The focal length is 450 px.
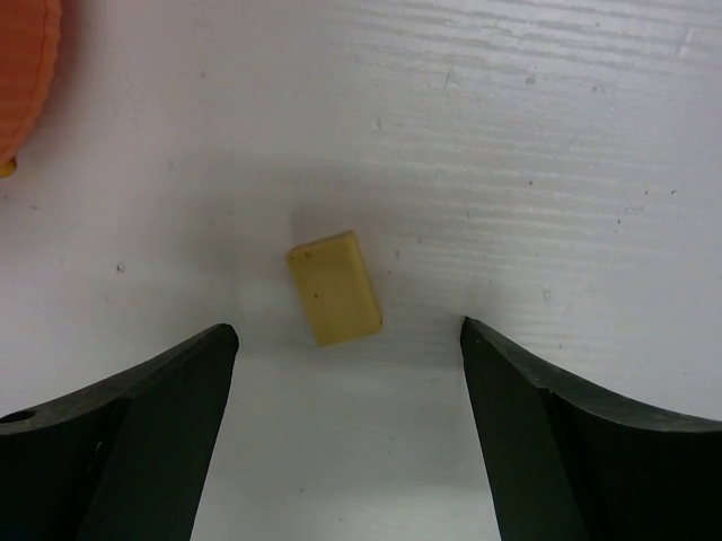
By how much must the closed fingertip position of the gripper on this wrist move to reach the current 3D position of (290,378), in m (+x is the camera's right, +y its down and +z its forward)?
(-0.021, 0.018, 0.010)

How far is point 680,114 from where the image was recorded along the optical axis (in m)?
0.124

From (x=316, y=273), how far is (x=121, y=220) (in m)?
0.068

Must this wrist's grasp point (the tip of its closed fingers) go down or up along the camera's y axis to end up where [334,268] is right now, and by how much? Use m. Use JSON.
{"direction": "up", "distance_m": 0.021}

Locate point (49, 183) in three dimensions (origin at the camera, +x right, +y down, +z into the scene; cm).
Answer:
(-10.3, -3.0, 14.5)

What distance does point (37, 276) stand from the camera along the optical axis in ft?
0.511

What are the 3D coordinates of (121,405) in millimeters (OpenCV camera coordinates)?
(-44, 24, 81)

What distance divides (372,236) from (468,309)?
0.130 ft

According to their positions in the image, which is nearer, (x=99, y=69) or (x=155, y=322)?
(x=99, y=69)

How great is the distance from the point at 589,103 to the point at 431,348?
8.8cm

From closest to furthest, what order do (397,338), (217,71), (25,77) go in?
(25,77)
(217,71)
(397,338)

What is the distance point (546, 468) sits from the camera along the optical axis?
8.0 cm

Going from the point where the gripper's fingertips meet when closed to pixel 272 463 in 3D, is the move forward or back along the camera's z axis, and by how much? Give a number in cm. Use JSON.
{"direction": "forward", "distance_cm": 2.2}

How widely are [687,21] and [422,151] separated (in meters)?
0.076

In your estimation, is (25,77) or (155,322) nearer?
(25,77)

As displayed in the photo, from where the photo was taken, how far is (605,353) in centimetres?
14.7

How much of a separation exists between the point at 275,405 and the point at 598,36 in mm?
154

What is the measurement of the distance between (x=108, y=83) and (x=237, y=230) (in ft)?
0.190

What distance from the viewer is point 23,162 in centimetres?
14.4

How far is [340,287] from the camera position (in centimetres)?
14.0

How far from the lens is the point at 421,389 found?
0.157 meters

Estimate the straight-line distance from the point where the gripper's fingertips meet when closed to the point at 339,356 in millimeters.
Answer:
12

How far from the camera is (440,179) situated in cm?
13.5

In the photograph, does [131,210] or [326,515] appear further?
[326,515]

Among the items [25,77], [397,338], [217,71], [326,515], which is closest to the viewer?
[25,77]

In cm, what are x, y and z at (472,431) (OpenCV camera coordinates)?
(3.9, 5.7, 16.0)

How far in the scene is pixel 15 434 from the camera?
2.23 inches
